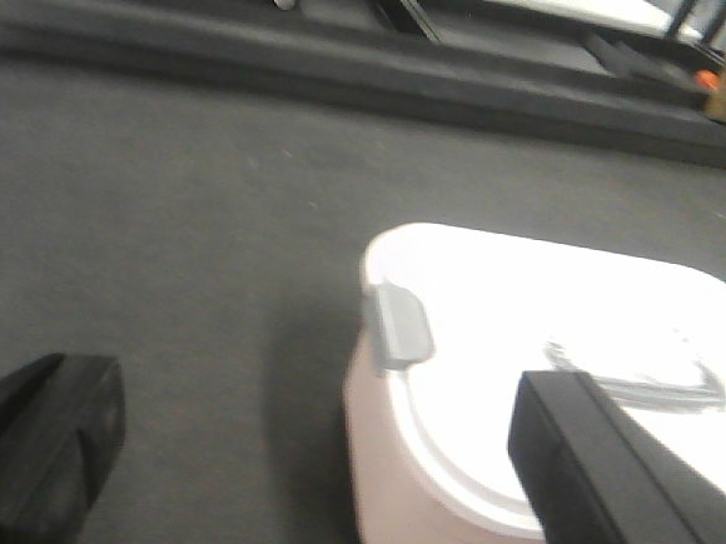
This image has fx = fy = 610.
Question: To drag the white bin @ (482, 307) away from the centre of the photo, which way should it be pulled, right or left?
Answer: right

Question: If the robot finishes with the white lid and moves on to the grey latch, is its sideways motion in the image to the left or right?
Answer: left

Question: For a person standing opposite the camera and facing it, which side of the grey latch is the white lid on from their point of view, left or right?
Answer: left

